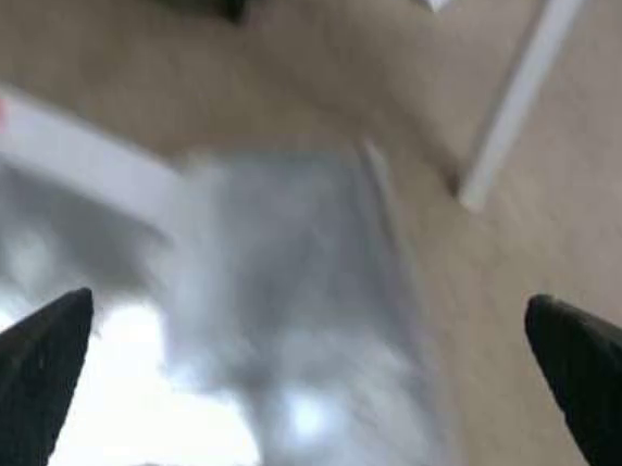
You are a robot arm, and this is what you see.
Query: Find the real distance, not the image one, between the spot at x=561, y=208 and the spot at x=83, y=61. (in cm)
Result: 74cm
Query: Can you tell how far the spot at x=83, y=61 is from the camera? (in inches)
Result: 30in
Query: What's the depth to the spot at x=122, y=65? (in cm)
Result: 78cm
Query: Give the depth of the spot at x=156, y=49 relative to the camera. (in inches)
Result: 32in
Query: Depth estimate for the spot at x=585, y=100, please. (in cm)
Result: 107cm
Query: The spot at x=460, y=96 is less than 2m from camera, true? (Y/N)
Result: Y
